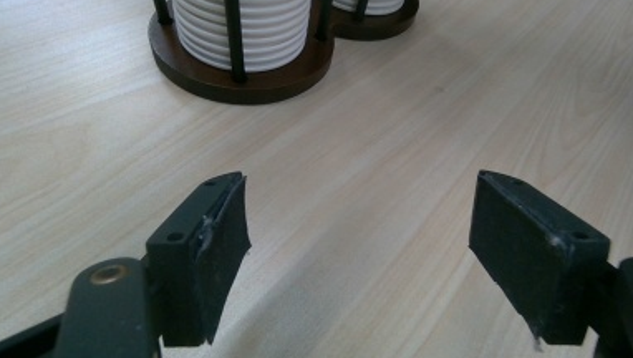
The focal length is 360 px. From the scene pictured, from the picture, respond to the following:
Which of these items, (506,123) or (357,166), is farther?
(506,123)

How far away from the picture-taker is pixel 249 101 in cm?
19.2

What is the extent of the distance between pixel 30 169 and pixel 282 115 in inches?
4.50

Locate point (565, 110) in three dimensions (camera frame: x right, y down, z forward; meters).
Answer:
(0.170, -0.047, 0.238)

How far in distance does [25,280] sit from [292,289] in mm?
94

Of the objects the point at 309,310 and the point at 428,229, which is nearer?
the point at 309,310

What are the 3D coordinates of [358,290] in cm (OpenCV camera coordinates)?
(1.7, 4.5, 14.4)

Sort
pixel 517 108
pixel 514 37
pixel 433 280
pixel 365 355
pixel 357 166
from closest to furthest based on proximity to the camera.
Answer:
pixel 365 355 < pixel 433 280 < pixel 357 166 < pixel 517 108 < pixel 514 37

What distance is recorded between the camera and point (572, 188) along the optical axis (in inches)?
7.70

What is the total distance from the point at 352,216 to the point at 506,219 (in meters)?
0.09

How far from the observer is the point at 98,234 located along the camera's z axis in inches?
5.58

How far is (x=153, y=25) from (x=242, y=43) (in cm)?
6.6

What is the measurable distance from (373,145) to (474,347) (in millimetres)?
103

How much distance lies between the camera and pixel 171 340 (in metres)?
0.07

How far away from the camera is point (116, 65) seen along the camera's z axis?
197 millimetres

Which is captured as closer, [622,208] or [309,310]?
[309,310]

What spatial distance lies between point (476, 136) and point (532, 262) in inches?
5.92

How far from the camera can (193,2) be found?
167 mm

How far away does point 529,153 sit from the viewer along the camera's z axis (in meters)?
0.21

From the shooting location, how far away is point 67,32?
20.7 centimetres

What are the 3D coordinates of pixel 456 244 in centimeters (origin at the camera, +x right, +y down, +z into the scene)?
(6.4, 3.0, 16.3)

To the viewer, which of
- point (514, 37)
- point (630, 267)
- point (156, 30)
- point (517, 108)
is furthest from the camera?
point (514, 37)

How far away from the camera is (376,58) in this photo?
238 mm
